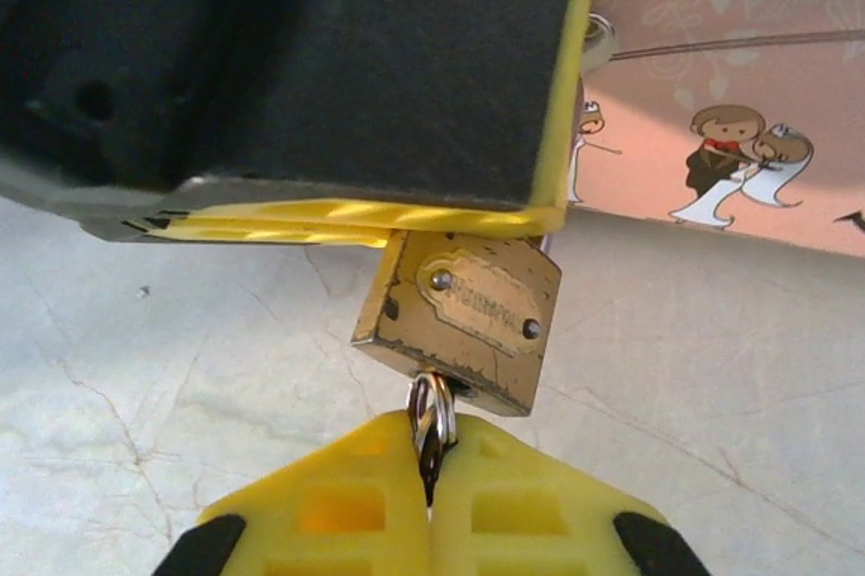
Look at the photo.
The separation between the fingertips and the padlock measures 2.3cm.
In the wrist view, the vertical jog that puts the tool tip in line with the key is 1.0cm up.
